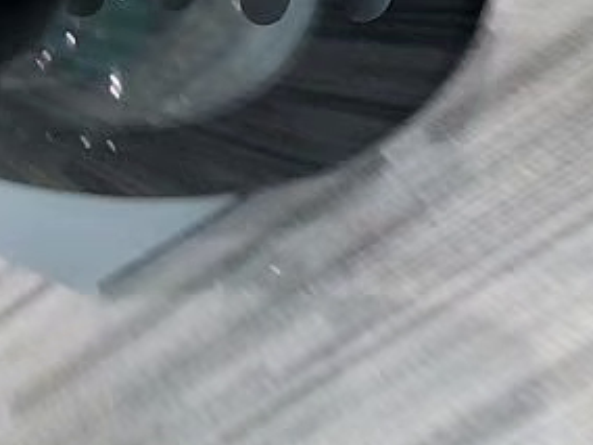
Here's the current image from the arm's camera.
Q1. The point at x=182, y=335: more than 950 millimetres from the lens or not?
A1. no

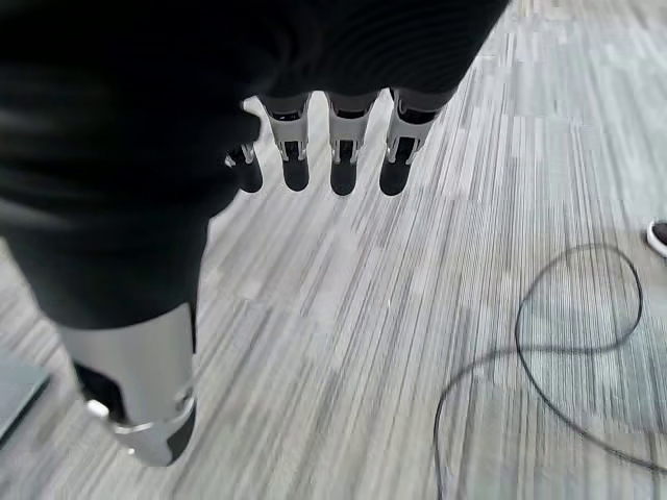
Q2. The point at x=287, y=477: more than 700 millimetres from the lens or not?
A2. no

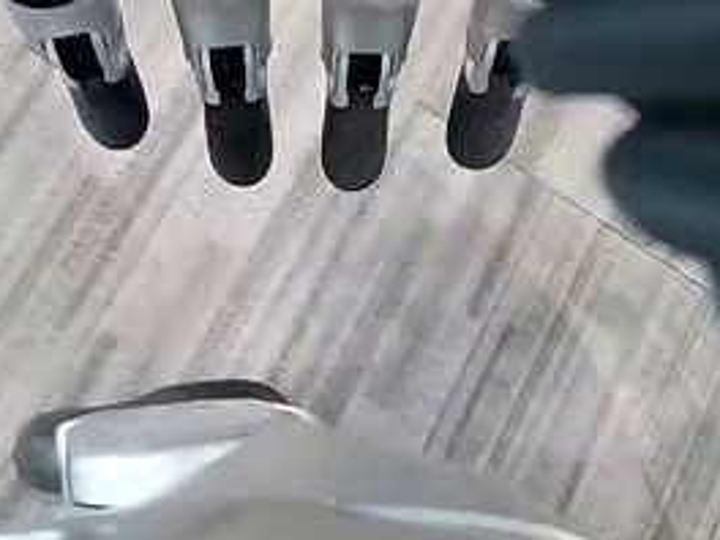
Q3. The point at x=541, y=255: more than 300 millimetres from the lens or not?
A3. yes

